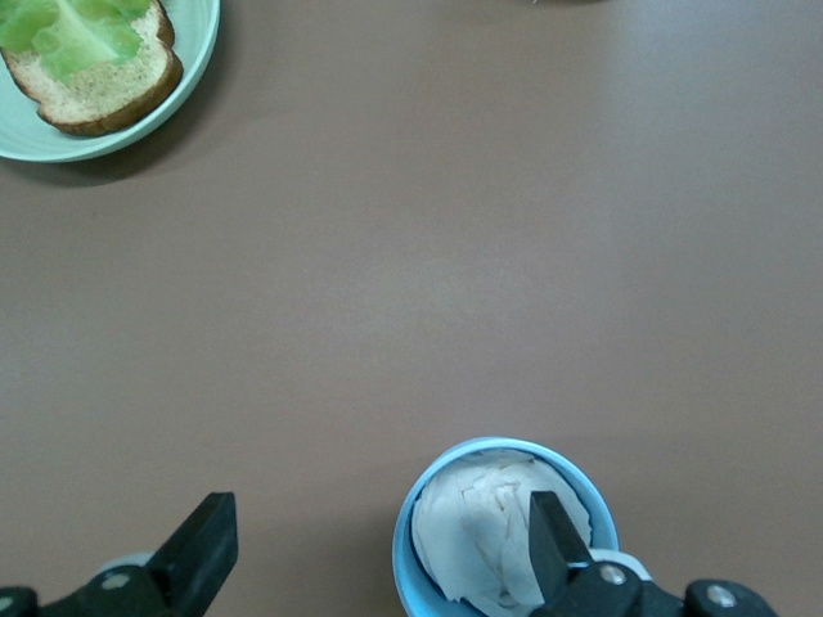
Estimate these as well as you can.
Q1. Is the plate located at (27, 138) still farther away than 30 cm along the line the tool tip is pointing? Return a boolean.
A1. false

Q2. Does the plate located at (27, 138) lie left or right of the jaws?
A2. left

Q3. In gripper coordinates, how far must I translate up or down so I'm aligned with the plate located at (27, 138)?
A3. up 16.0 cm

